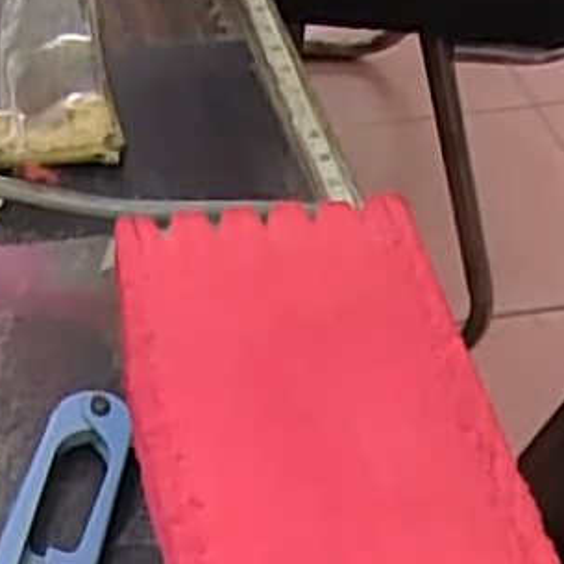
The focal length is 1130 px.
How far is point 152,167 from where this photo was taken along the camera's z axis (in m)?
0.31

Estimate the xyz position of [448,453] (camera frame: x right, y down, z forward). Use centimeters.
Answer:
(3.3, 3.4, 22.7)

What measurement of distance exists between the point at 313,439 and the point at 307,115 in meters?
0.14

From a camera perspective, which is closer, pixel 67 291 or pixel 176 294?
pixel 176 294

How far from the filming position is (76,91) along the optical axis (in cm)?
31.5

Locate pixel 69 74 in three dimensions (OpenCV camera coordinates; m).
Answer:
(-0.061, -0.060, 0.322)

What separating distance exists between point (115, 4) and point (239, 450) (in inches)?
7.40

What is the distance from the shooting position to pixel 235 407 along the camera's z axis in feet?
0.73

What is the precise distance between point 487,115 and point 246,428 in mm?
1174

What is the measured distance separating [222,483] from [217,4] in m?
0.20

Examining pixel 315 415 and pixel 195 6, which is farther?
pixel 195 6

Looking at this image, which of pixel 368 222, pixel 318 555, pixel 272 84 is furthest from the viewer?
pixel 272 84

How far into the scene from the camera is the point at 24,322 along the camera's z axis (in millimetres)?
270

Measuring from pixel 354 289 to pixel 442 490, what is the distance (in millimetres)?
48

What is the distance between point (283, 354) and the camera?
232 mm

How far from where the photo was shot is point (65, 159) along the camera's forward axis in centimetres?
30.3

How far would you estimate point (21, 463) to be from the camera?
24.6 centimetres

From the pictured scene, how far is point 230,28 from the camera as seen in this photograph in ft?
1.17

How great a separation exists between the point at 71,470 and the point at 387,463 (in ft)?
0.23

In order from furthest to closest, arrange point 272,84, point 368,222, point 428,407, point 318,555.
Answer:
1. point 272,84
2. point 368,222
3. point 428,407
4. point 318,555

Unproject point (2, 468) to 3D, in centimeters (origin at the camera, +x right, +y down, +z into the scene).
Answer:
(-6.2, 4.1, 24.4)

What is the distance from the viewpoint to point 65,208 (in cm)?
28.9

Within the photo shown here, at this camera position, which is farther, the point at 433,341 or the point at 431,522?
the point at 433,341
